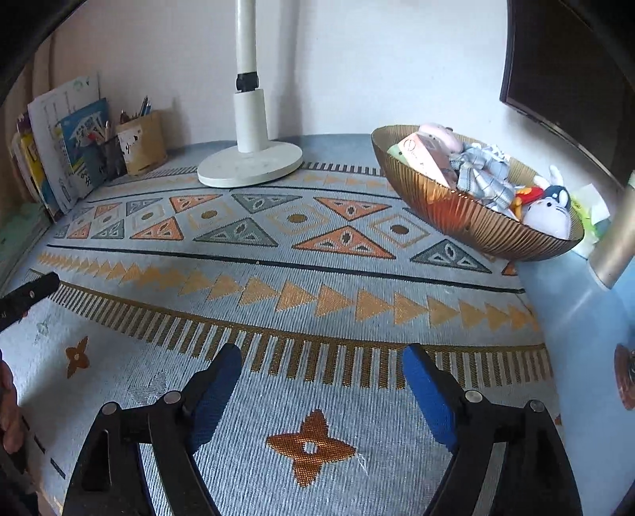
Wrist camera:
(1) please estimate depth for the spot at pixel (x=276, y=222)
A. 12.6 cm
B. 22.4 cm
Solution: B.
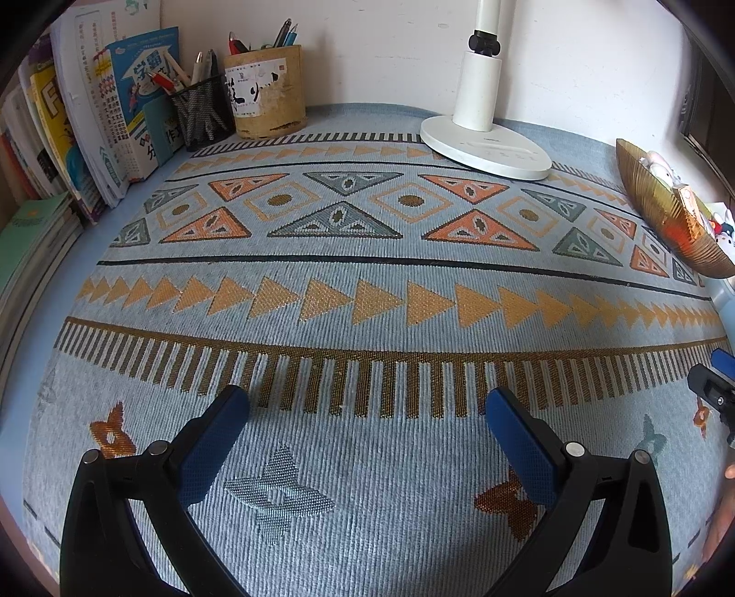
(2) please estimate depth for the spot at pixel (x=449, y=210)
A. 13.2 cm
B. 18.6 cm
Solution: B.
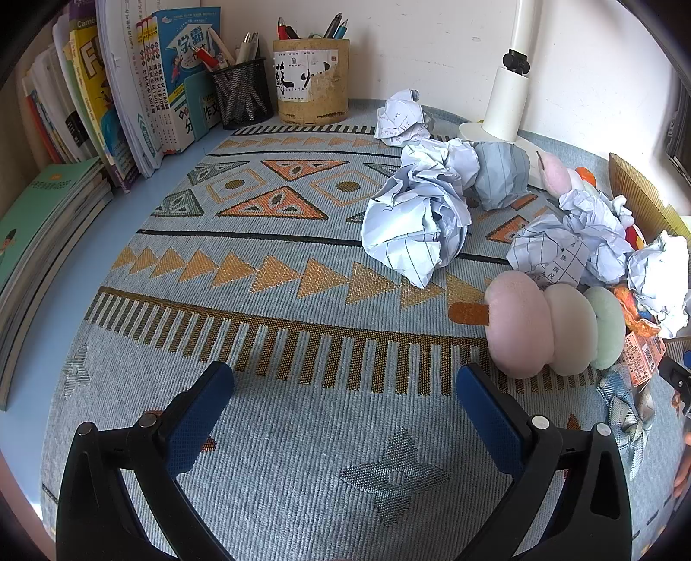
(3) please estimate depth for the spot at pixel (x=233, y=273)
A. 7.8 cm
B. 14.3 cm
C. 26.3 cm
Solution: B.
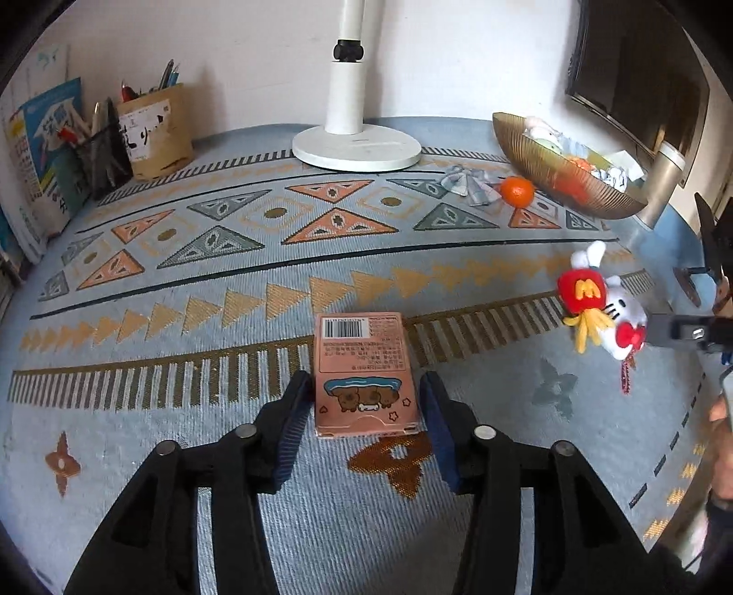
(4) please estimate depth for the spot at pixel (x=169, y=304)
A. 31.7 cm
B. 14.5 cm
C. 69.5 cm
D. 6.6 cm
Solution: B.
